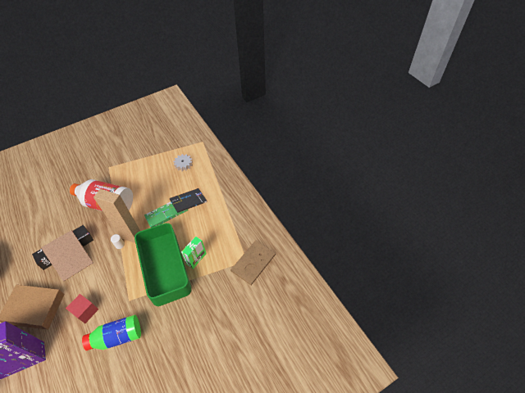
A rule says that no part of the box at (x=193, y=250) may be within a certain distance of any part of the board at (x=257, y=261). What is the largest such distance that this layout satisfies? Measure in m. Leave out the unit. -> 0.07
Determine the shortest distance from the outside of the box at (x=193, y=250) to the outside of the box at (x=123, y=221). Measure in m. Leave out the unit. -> 0.13
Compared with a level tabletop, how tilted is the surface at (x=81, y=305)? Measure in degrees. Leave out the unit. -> 1
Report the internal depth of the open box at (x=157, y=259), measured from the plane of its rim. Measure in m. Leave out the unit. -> 0.04
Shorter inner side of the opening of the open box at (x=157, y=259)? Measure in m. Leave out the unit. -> 0.08
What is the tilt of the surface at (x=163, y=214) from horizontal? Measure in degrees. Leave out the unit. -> 1
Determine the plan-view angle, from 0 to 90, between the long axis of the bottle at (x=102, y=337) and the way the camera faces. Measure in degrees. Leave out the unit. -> 74
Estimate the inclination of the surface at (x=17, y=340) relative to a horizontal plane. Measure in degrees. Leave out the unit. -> 90
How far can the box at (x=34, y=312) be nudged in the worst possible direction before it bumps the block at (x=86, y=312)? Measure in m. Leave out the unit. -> 0.04
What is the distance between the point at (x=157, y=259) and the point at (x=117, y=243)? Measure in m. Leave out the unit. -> 0.10
